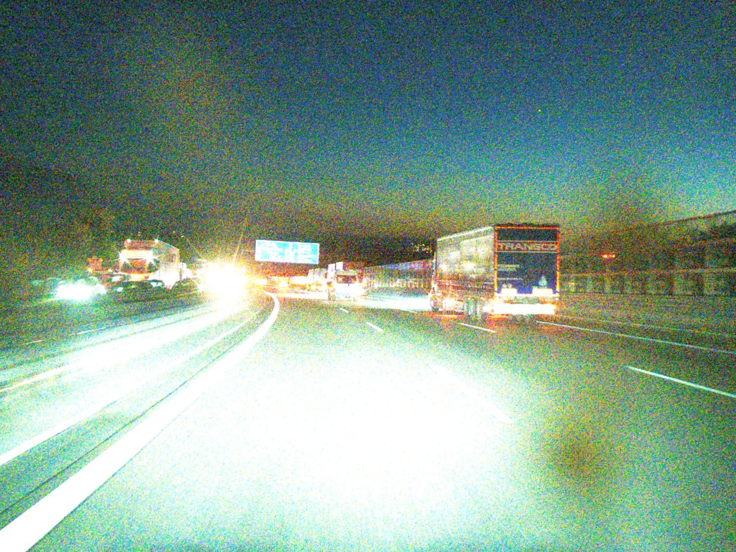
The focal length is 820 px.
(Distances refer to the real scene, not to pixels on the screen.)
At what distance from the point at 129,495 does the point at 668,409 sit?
691 cm

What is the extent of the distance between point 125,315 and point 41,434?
5512 millimetres

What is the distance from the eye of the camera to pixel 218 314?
1112 inches

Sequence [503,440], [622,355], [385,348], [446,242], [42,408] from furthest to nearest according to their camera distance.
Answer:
1. [446,242]
2. [385,348]
3. [622,355]
4. [42,408]
5. [503,440]

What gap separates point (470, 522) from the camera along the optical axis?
5.34m

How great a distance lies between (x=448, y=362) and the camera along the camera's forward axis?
53.7ft

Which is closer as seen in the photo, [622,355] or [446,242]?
[622,355]

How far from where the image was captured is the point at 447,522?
5.34 m

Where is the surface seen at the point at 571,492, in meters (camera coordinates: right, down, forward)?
(1.52, 1.54, 6.16)

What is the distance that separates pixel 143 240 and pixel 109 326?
165 ft

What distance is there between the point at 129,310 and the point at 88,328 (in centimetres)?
226

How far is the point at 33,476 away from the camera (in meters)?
6.48

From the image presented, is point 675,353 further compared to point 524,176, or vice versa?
point 524,176

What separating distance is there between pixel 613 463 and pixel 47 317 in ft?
20.2

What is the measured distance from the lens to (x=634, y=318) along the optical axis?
35.9 m

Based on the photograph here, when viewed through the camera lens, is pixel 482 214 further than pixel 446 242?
No

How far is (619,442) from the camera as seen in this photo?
8.09 metres

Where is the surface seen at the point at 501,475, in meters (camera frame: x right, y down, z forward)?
(1.07, 1.53, 6.61)

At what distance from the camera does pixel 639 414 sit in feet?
32.3

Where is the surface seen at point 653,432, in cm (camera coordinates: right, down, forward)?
(299, 156, 866)

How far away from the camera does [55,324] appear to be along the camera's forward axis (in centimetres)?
972

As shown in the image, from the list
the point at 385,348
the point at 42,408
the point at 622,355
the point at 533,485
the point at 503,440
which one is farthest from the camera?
the point at 385,348

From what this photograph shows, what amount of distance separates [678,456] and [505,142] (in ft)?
79.4
